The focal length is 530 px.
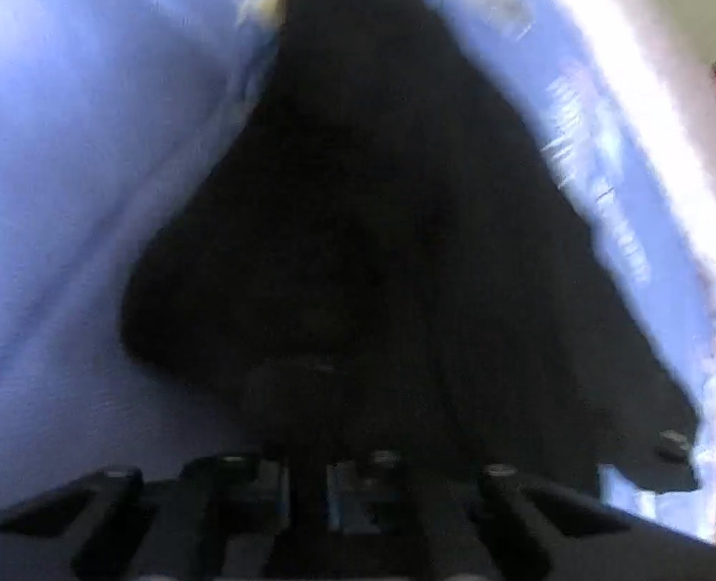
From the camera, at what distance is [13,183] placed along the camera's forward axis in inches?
5.89

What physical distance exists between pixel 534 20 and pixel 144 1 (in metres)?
0.541

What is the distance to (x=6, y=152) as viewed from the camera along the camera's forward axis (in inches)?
5.85

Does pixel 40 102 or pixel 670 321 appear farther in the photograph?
pixel 670 321

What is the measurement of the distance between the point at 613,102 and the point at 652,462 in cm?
55.8

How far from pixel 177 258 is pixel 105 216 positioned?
3.1 centimetres

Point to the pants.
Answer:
[368, 189]

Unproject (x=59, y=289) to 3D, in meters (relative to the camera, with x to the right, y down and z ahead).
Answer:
(-0.098, -0.001, 0.155)

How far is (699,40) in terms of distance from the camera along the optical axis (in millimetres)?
1766

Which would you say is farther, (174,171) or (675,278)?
(675,278)

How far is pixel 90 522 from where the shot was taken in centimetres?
6.9

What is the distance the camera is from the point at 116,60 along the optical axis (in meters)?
0.187

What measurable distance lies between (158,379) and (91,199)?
0.069m

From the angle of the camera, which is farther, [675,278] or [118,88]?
[675,278]

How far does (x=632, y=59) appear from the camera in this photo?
71.5 cm

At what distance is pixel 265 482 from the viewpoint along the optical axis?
0.331ft

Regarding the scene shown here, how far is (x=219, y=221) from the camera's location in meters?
0.196

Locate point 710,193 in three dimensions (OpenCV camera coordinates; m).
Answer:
(0.669, -0.186, 0.830)
